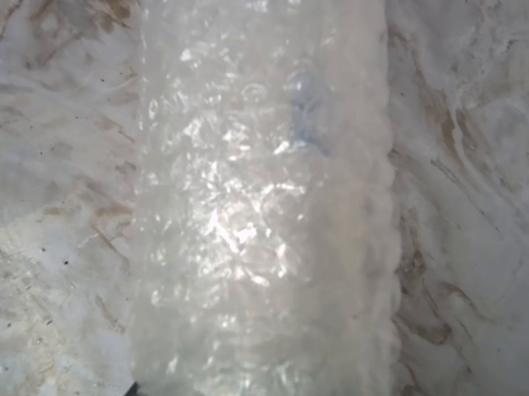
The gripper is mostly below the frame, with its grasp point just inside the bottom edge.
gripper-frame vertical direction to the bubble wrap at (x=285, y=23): up
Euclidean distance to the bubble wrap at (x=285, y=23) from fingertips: 0.097 m
